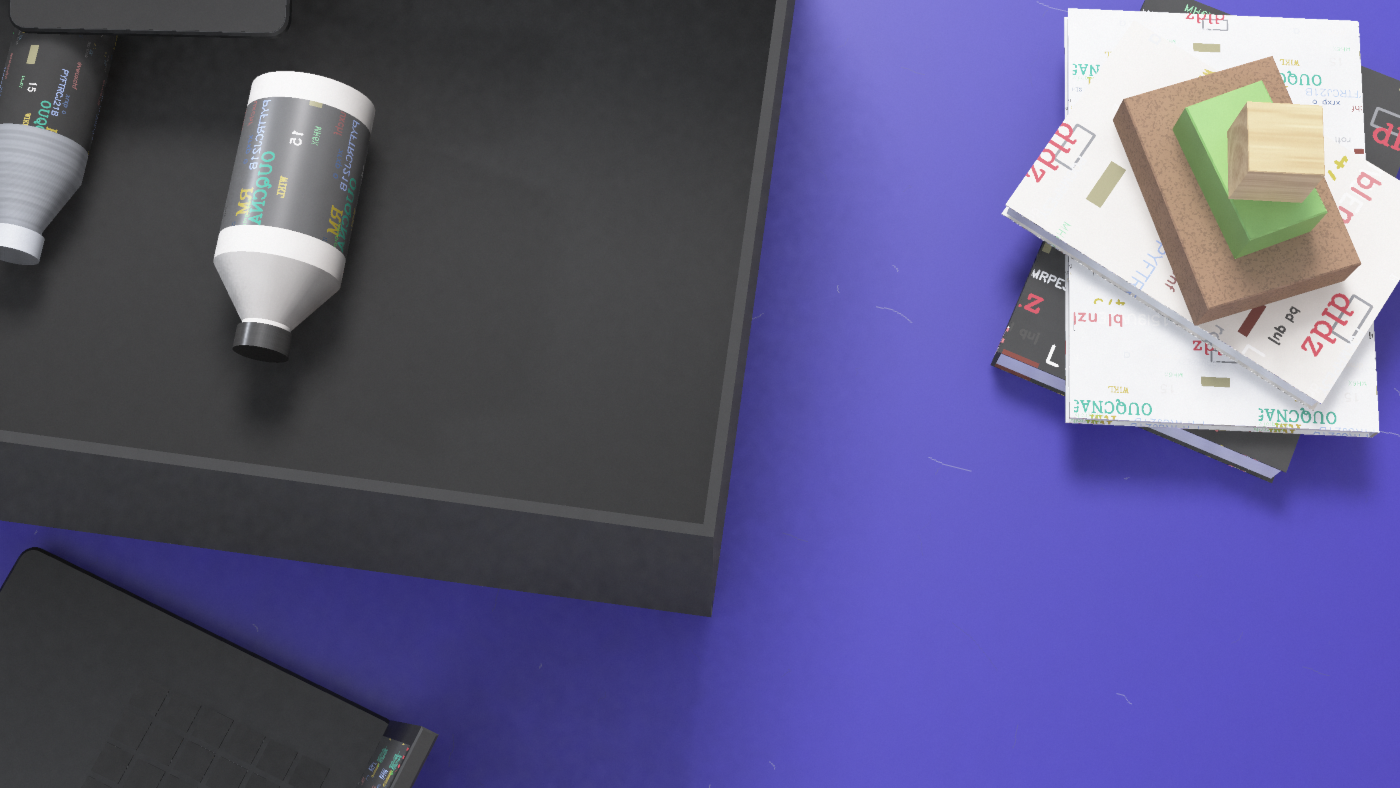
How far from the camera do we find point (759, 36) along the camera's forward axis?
1.080 meters

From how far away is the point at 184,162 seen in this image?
3.476 feet

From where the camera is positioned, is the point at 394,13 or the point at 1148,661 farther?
the point at 394,13

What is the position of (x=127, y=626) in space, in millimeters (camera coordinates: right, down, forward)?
(-302, 123, 979)

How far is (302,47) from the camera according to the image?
1079 millimetres

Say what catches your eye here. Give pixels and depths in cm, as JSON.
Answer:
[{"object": "bottle", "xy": [291, 205], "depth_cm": 98.0}]

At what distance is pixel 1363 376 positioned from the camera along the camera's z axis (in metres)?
0.988

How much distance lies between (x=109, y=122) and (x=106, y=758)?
362 millimetres

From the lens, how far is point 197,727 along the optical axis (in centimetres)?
96.4

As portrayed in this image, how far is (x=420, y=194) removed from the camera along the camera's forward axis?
1054 millimetres

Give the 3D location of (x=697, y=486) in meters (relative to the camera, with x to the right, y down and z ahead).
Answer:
(-0.001, 0.050, 1.008)

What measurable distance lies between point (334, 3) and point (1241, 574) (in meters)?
0.607

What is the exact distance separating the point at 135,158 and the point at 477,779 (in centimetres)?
40.5

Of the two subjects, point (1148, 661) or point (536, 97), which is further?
point (536, 97)

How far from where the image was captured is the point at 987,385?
3.366 ft

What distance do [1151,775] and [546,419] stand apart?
1.224 feet

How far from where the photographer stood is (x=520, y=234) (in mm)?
1047
